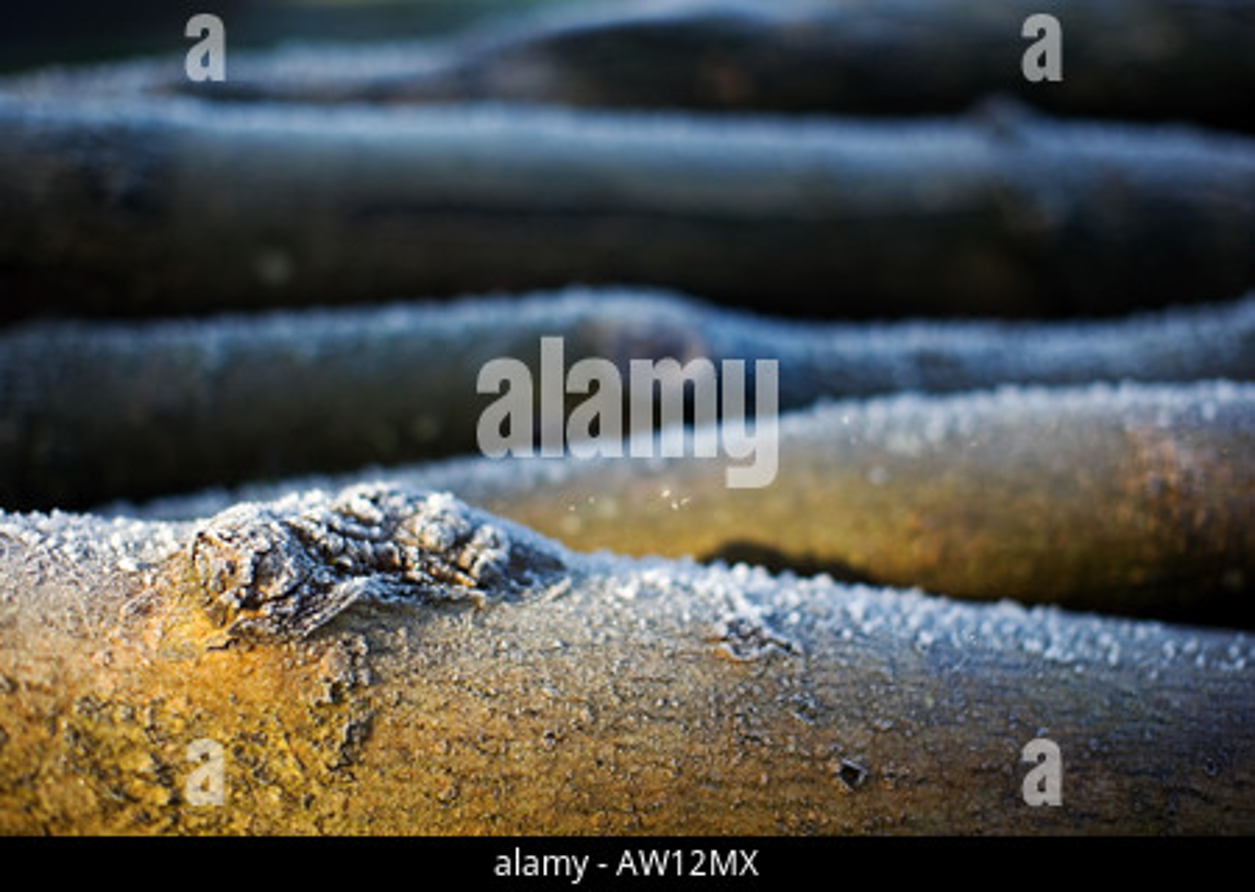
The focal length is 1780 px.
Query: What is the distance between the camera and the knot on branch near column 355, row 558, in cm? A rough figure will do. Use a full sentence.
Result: Measured from the camera, the knot on branch near column 355, row 558 is 28 cm away.
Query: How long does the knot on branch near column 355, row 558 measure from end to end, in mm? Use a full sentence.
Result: A ruler laid along the knot on branch near column 355, row 558 would read about 58 mm.
